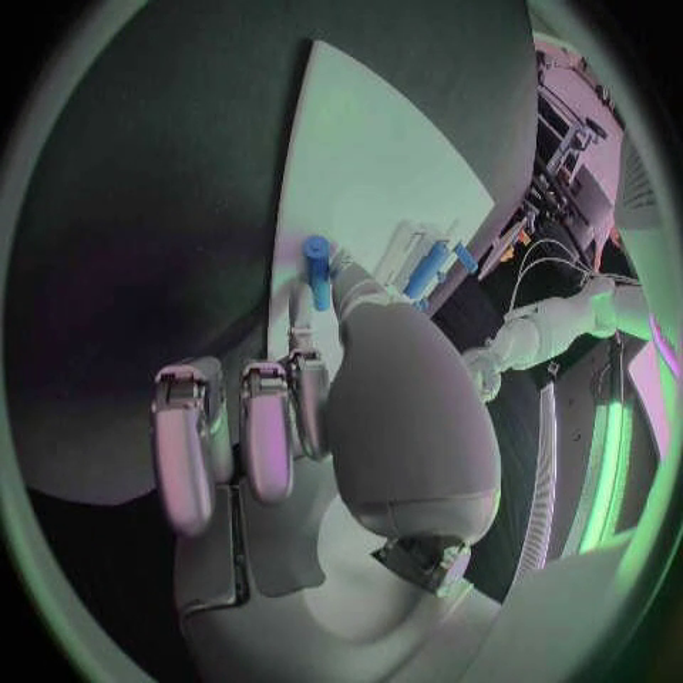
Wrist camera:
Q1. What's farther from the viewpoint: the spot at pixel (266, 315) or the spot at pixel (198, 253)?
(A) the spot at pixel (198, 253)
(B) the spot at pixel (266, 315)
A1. B

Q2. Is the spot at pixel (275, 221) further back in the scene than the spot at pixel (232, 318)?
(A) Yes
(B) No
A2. B

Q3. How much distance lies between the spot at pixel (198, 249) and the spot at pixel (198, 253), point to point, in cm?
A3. 0.2 centimeters.

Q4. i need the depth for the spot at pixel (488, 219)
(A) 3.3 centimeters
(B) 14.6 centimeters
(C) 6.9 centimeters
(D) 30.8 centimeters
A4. D

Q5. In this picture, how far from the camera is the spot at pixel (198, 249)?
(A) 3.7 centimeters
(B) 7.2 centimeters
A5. B

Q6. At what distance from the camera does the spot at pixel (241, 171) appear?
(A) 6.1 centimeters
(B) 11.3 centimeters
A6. A

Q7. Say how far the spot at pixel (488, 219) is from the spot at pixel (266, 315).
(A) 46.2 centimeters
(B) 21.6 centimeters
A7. A

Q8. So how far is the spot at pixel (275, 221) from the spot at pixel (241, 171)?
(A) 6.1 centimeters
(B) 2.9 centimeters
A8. B

